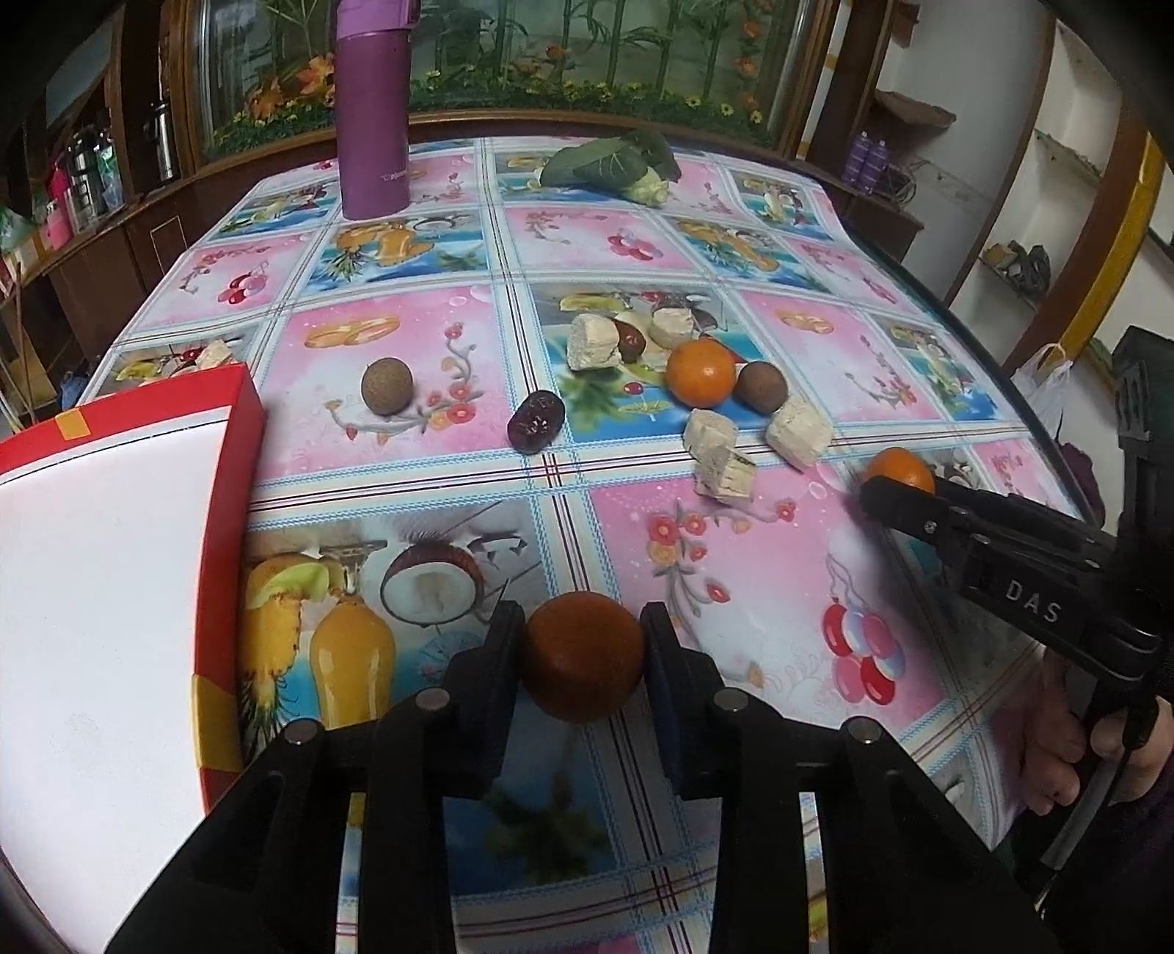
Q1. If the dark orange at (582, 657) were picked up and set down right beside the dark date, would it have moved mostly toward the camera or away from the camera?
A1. away from the camera

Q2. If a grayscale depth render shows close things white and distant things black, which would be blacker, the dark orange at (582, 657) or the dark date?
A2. the dark date

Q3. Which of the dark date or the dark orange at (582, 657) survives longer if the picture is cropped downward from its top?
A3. the dark orange

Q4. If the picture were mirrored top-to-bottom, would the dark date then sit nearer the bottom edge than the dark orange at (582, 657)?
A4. yes

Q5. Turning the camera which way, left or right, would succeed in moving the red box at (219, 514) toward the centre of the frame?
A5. left

